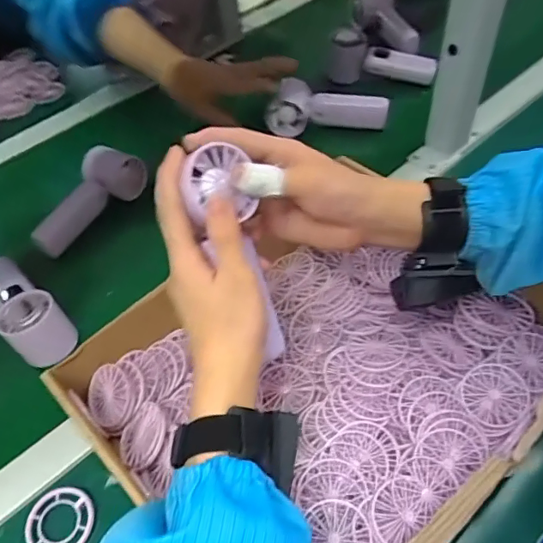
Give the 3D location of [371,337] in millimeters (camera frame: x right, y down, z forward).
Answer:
(88, 58, 430)

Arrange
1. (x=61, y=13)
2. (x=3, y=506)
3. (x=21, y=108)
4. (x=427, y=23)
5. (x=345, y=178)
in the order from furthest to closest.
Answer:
1. (x=427, y=23)
2. (x=21, y=108)
3. (x=61, y=13)
4. (x=3, y=506)
5. (x=345, y=178)

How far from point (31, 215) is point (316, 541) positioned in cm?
90.1

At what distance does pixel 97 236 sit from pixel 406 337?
41.5 centimetres

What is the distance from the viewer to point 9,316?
0.464 m

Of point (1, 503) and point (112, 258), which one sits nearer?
point (1, 503)

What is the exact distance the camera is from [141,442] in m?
0.384

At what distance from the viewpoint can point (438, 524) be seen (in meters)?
0.302

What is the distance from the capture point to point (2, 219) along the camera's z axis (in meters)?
0.991

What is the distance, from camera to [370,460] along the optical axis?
13.98 inches

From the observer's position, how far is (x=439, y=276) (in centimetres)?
38.0

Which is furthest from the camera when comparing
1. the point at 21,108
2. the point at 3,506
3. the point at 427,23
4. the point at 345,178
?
the point at 427,23

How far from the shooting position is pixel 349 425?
36.8 cm

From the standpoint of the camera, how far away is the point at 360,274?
0.488 metres

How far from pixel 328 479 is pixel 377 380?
3.57 inches

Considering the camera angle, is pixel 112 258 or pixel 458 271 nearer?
pixel 458 271

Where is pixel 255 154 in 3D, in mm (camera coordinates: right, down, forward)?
(-11, -80, 356)

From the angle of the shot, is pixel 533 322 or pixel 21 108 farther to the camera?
pixel 21 108

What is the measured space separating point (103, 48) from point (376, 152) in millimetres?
385

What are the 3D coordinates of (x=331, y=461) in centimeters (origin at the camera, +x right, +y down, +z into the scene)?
(4.4, 14.0, 35.2)

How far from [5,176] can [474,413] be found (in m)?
0.915

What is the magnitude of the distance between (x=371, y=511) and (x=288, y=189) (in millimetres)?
226

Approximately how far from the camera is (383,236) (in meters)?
0.377
